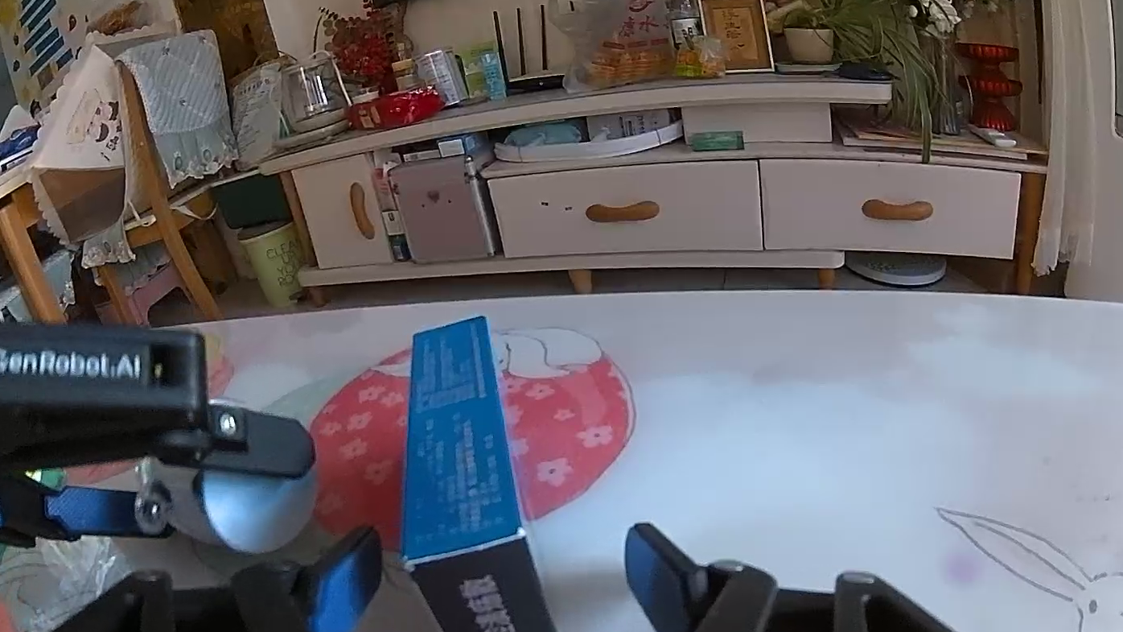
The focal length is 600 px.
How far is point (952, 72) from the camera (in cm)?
79.3
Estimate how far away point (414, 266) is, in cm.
135.5
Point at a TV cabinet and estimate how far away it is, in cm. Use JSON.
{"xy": [670, 204], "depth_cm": 106.8}
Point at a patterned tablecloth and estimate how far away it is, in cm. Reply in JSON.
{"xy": [831, 411], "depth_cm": 19.2}
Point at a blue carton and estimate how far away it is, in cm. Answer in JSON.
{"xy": [466, 470], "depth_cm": 12.1}
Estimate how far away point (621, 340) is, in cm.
26.3
